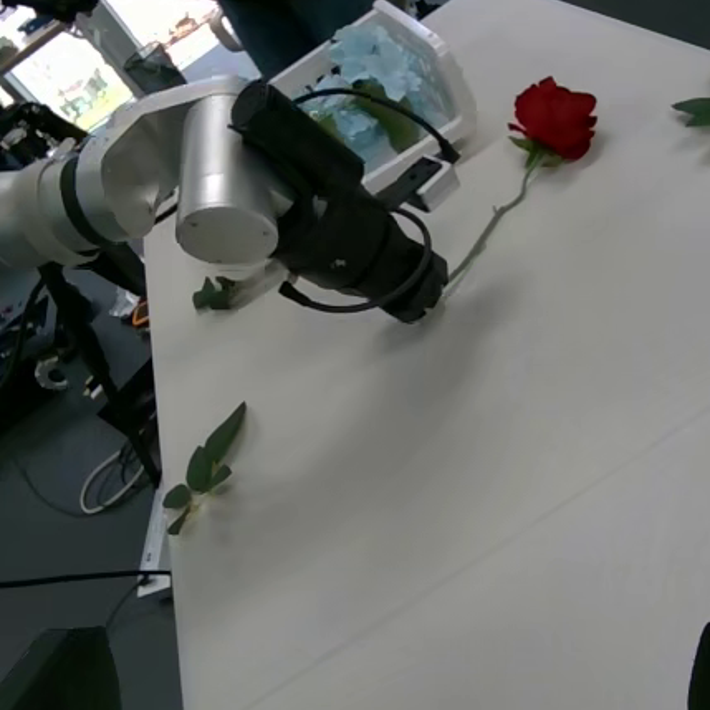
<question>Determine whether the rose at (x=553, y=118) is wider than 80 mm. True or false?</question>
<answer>False</answer>
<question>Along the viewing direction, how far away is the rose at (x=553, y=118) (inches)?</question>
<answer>26.4 in</answer>
